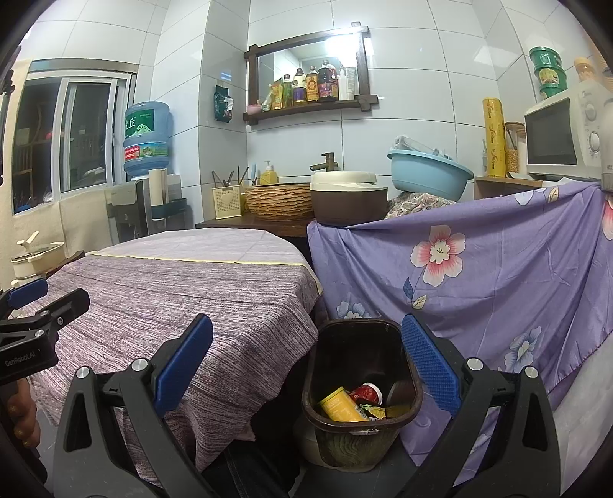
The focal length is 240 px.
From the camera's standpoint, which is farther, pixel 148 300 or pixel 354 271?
pixel 354 271

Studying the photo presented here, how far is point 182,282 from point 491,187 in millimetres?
1174

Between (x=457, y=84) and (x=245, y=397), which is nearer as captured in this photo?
(x=245, y=397)

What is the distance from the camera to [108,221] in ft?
3.129

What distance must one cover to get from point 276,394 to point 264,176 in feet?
3.775

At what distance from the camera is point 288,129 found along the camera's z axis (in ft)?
3.957

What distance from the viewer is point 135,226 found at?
2.999 feet

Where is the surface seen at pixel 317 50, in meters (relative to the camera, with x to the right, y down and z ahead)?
(0.056, -1.134, 1.003)

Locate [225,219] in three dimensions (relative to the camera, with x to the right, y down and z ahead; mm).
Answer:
(-390, -137, 1077)

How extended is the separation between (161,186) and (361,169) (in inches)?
38.09

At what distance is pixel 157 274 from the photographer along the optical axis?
0.443 metres

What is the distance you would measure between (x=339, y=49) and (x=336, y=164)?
716 mm

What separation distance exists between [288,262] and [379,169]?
832 mm

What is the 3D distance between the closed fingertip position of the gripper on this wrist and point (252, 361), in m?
0.194

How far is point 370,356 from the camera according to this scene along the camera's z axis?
577mm

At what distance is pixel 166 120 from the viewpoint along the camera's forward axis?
0.934 meters

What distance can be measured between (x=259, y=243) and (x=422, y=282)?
451 mm

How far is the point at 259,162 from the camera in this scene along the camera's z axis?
1.323 m

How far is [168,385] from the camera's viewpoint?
0.210 feet

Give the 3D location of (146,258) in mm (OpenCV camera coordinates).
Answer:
(-445, 29, 542)

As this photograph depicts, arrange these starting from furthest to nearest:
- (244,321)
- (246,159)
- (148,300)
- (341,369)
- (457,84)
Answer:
(246,159) > (457,84) > (341,369) > (148,300) > (244,321)

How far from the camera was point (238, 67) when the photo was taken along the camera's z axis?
109.2 cm

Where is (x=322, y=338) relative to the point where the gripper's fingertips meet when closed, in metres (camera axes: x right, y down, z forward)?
(0.034, 0.175, 0.397)

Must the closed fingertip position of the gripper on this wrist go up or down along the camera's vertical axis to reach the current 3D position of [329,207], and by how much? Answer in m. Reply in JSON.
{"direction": "up", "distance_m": 0.169}

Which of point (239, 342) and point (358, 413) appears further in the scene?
point (358, 413)

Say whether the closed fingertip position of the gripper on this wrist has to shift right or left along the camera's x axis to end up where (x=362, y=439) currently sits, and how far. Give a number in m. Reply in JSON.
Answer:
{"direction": "right", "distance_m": 0.094}

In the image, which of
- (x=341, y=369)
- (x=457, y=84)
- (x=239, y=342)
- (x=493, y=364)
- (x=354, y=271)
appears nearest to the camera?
(x=239, y=342)
